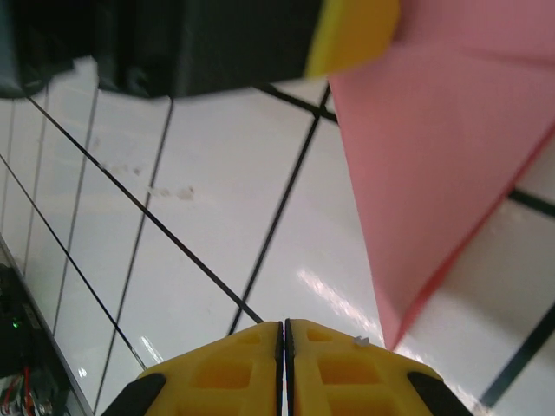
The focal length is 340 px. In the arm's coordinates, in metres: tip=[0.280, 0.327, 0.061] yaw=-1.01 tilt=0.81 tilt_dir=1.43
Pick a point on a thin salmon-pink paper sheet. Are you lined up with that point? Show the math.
Thin salmon-pink paper sheet: pixel (446, 117)
Spot straight below the gripper: (364, 301)
Gap right in the image ~ 0.031 m
Gap up in the image ~ 0.064 m
Image right, in the arm's axes = (cos(yaw), sin(yaw)) = (cos(-1.01), sin(-1.01)) = (0.532, -0.847)
Image up, in the arm's axes = (-sin(yaw), cos(yaw)) = (0.847, 0.532)
Move = gap right * image right + gap up * image up = 0.031 * (0.532, -0.847) + 0.064 * (0.847, 0.532) = (0.071, 0.008) m
Goal = tip + move = (0.280, 0.327) + (0.071, 0.008) = (0.351, 0.335) m
Distance to move = sqrt(0.071**2 + 0.008**2) = 0.071 m
Lined up (within 0.02 m)? 0.071 >= 0.02, so no
